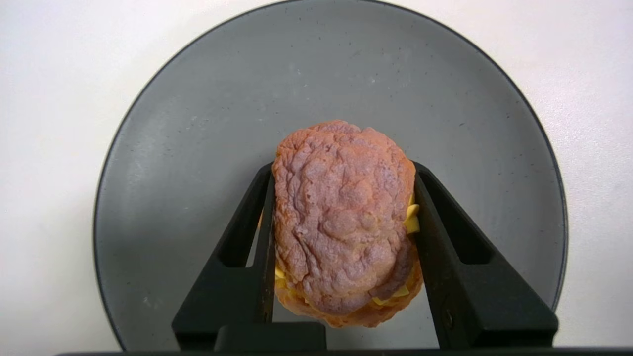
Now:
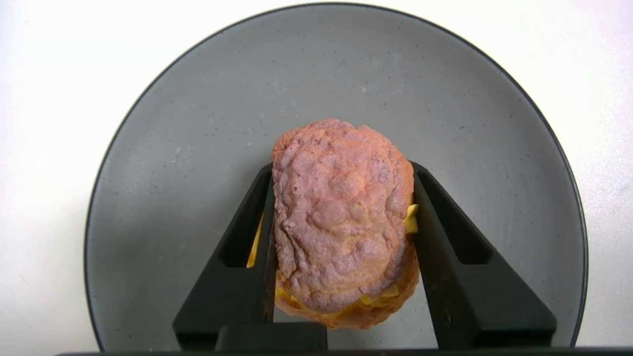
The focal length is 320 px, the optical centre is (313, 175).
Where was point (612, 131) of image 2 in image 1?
[611, 132]
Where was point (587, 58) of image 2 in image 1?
[591, 63]
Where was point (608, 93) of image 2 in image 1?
[609, 97]
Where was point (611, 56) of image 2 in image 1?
[614, 63]
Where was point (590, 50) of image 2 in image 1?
[594, 56]
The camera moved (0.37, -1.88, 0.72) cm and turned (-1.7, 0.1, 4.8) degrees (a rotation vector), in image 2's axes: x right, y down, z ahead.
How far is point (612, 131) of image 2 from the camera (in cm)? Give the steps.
In image 1: (611, 132)
Lens distortion: small
Corrected for the turn = (611, 132) rotated by (1.7, -0.1, -4.8) degrees = (607, 97)
Shift in y = 97 - 131 = -34 px
Pixels from centre = 97 - 175 = -78 px
Depth = (focal length * move down - pixels from centre * move ahead) / shift = (320 * (-1.88) - (-78) * 0.72) / (-34) = (-601.6 - (-56.16)) / (-34) = -545.44 / (-34) = 16.0 cm
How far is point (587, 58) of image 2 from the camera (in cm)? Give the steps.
In image 1: (591, 63)
Lens distortion: small
Corrected for the turn = (591, 63) rotated by (1.7, -0.1, -4.8) degrees = (583, 29)
Shift in y = 29 - 58 = -29 px
Pixels from centre = 29 - 175 = -146 px
Depth = (focal length * move down - pixels from centre * move ahead) / shift = (320 * (-1.88) - (-146) * 0.72) / (-29) = (-601.6 - (-105.12)) / (-29) = -496.48 / (-29) = 17.1 cm
